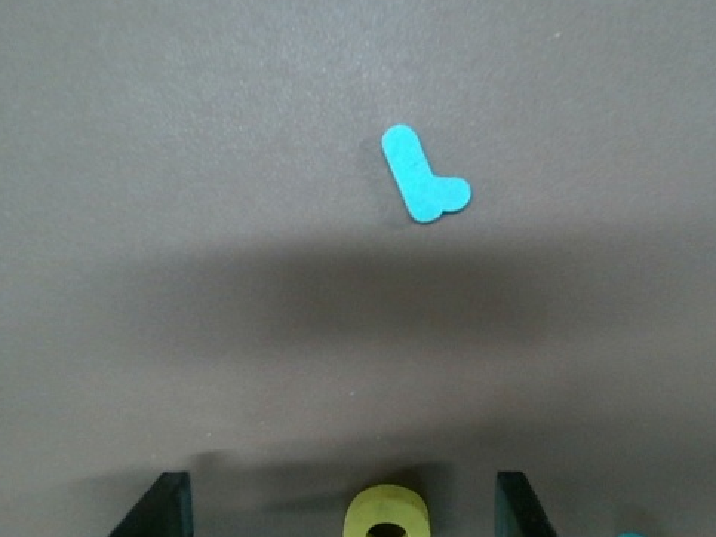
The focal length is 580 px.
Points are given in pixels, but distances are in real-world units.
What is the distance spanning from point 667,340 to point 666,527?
56mm

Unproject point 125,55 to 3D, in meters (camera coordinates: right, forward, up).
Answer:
(-0.060, 0.150, 0.055)

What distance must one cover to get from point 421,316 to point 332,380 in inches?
1.19

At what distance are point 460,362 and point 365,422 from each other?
0.03m

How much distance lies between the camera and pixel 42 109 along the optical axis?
15.2cm

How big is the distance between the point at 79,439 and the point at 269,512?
58 mm

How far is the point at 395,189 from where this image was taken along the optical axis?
0.15 meters

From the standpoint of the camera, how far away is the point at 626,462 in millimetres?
160

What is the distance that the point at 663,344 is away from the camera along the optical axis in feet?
0.51

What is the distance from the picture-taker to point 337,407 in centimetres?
16.0

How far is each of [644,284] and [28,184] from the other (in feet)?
0.55

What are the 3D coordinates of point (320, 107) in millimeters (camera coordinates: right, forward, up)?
(-9, 150, 42)

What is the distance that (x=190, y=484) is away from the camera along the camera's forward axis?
15.6 centimetres

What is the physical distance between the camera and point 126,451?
16.4 cm

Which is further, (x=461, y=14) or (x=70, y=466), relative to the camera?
(x=70, y=466)

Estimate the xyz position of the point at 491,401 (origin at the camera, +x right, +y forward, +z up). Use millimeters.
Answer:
(37, 159, -37)

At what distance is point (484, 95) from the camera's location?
0.485 feet

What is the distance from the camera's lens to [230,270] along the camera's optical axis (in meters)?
0.16

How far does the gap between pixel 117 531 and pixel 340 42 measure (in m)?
0.12
